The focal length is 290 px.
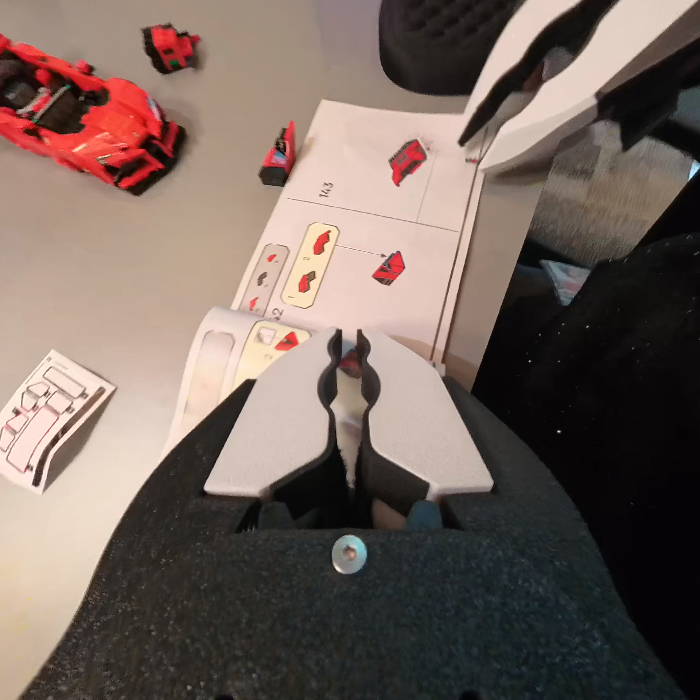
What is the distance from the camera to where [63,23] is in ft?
0.880

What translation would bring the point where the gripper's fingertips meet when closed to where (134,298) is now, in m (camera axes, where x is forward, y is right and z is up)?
(0.041, -0.136, 0.024)

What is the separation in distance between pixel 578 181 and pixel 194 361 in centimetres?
133.6

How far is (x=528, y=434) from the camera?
17.8cm

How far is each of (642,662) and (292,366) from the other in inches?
3.71

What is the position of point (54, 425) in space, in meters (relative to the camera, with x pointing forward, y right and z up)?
(0.160, -0.161, -0.041)

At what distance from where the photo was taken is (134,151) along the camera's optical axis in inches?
7.65

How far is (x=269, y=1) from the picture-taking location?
0.256 m

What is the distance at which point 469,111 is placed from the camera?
176 millimetres

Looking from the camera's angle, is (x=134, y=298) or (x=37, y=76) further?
(x=37, y=76)

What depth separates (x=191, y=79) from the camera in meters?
0.236

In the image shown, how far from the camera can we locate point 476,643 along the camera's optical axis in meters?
0.041

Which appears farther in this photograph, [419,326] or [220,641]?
[419,326]

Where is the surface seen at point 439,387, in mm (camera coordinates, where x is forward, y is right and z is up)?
(92, 28, -12)

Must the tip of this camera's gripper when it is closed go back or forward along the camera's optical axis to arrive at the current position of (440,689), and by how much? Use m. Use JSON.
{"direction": "back", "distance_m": 0.107}

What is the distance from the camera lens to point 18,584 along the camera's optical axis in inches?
5.67

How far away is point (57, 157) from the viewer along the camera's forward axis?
205mm

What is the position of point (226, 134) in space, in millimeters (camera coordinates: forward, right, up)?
(218, -92, 160)

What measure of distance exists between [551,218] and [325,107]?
1041mm

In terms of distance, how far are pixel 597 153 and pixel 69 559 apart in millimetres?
1542

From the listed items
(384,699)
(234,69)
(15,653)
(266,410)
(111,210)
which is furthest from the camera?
(234,69)

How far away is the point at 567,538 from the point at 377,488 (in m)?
0.040

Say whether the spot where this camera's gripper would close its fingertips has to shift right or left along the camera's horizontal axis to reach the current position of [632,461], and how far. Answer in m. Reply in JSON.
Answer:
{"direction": "right", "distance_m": 0.142}

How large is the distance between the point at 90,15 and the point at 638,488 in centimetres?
54.6

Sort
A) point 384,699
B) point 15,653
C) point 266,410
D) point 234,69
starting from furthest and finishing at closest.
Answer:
point 234,69 > point 15,653 > point 266,410 > point 384,699

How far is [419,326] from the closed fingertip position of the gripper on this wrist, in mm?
45
